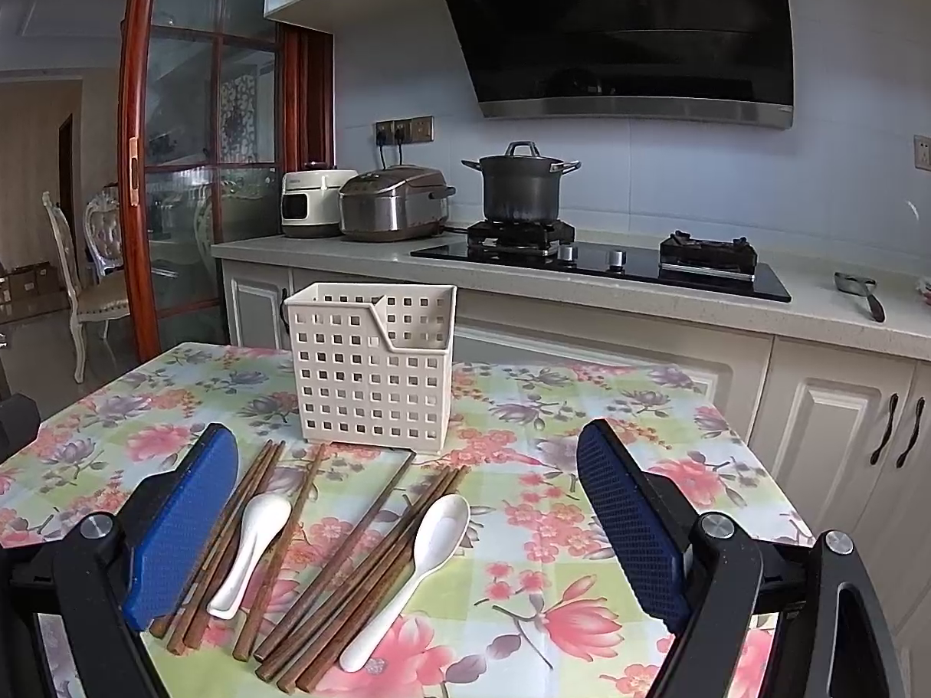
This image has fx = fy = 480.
- If I push the chopstick at (253, 619) from its right side, will it move toward the centre or away from the centre of the photo? Answer in JSON.
- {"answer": "away from the centre"}
- Turning the image 90 degrees clockwise, in which half would the chopstick at (253, 619) land, bottom or top? Answer in JSON.
- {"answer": "top"}
